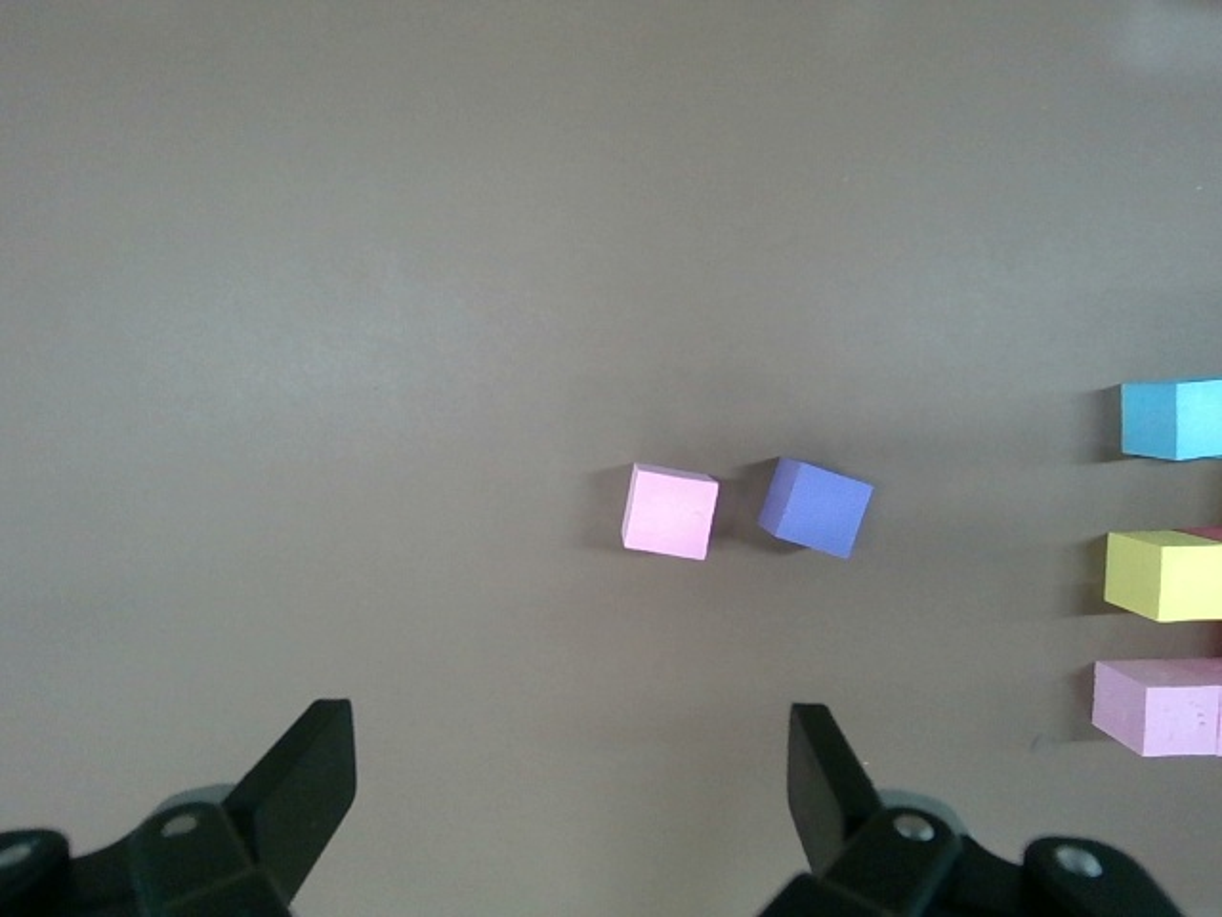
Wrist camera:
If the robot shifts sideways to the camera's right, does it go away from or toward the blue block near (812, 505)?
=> toward
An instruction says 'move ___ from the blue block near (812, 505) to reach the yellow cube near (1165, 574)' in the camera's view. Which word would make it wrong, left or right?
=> left
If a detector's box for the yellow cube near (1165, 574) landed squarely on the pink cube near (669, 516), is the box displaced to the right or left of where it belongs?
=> left
